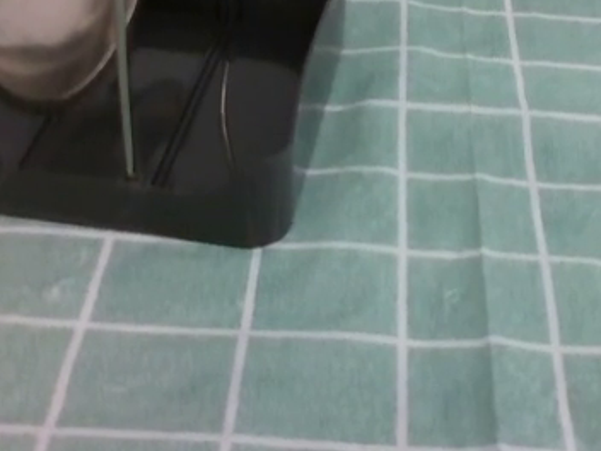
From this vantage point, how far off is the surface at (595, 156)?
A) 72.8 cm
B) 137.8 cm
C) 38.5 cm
C)

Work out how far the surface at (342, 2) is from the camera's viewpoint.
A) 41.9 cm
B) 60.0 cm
A)

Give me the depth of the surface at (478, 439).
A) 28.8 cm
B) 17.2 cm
A)

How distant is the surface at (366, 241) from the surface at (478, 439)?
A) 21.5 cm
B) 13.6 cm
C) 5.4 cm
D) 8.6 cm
D)

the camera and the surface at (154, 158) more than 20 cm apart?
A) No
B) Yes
B)

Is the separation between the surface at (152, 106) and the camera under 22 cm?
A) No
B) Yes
A)

